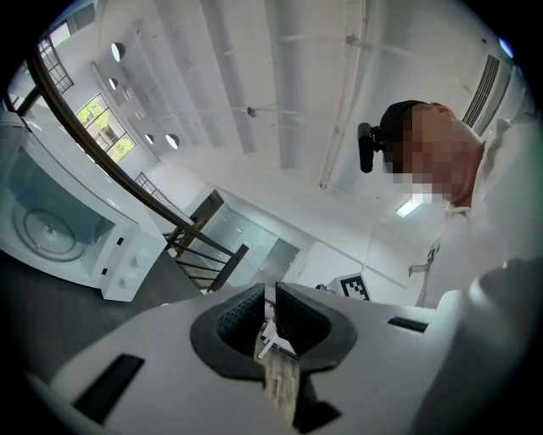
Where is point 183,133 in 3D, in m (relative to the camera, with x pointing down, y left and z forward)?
(-3.835, 3.805, 4.362)

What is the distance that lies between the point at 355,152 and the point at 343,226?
1.547m

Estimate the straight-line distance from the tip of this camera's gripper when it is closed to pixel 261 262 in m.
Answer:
4.552

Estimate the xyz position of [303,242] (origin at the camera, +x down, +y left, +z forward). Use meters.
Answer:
(0.703, -1.072, 4.100)

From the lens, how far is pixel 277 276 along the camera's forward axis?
4.125m

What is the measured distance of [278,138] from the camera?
2.696 meters

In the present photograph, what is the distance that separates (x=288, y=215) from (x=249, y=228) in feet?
8.249

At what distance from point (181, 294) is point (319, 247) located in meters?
2.517

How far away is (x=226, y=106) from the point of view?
274.4 centimetres

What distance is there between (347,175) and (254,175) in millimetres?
2430

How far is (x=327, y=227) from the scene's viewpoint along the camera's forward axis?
8.777ft

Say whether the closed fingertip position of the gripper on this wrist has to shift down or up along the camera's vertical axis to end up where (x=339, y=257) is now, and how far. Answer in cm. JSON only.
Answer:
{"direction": "down", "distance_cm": 69.9}

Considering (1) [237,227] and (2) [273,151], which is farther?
(1) [237,227]

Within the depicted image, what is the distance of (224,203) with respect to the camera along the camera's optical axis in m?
5.235

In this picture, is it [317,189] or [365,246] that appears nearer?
[365,246]

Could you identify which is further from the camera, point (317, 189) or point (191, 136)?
point (191, 136)

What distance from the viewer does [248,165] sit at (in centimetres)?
382.8

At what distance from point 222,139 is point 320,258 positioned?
4.863 meters

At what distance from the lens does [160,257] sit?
72.4 centimetres

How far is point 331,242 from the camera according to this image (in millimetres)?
2518

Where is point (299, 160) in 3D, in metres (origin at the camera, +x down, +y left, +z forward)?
(-1.575, -0.736, 3.092)

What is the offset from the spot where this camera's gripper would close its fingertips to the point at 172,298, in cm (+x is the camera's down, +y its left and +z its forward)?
(30.6, 46.1, 34.6)

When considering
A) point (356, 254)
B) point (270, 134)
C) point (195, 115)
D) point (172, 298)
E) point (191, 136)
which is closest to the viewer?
point (172, 298)

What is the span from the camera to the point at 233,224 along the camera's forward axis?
5206 mm

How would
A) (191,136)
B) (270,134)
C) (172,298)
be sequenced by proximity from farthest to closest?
(191,136)
(270,134)
(172,298)

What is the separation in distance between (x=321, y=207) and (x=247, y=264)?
3.160 metres

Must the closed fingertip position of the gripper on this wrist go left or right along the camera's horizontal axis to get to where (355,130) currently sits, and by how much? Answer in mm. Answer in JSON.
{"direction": "right", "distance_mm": 1400}
